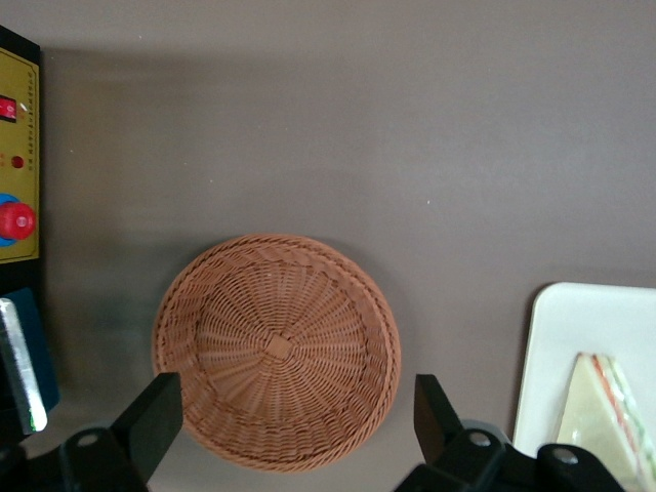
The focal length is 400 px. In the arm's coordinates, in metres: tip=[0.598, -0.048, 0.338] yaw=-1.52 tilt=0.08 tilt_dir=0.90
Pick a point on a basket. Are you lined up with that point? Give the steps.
Basket: pixel (277, 332)
Going straight down, the gripper lands at: (333, 270)
Offset right in the picture ≈ -0.074 m
Offset up in the picture ≈ -0.085 m
Picture right, in the arm's axes = (cos(yaw), sin(yaw)) = (cos(-1.52), sin(-1.52)) = (0.051, -0.999)
Picture up, in the arm's axes = (-sin(yaw), cos(yaw)) = (0.999, 0.051)
Move = offset right · picture right + offset up · picture up = -0.074 · (0.051, -0.999) + (-0.085) · (0.999, 0.051) = (-0.089, 0.070) m
Target = tip + move = (0.598, -0.048) + (-0.089, 0.070) = (0.509, 0.022) m
Distance to move = √((-0.089)² + 0.070²) = 0.113 m
Lined up (within 0.02 m)? 0.113 ≥ 0.02, so no
